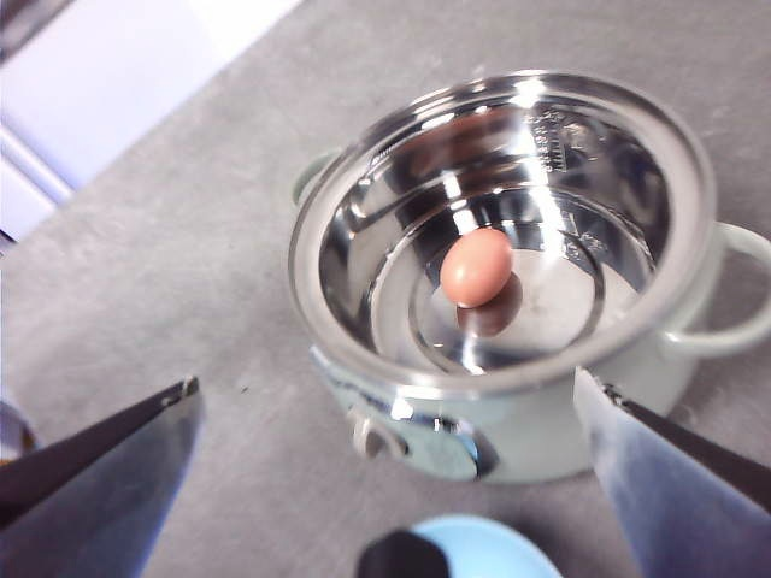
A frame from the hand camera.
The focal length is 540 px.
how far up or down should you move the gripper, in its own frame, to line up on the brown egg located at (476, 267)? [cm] down 4.1
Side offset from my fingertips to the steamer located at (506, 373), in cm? right 5.0
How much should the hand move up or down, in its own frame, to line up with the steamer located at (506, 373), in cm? down 5.2
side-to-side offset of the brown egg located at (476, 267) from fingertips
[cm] right 5.3
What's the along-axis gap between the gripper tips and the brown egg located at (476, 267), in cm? 21.2
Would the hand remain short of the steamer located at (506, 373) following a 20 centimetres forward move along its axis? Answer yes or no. No
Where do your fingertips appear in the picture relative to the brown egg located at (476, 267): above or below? Below
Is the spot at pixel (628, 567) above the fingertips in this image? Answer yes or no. No
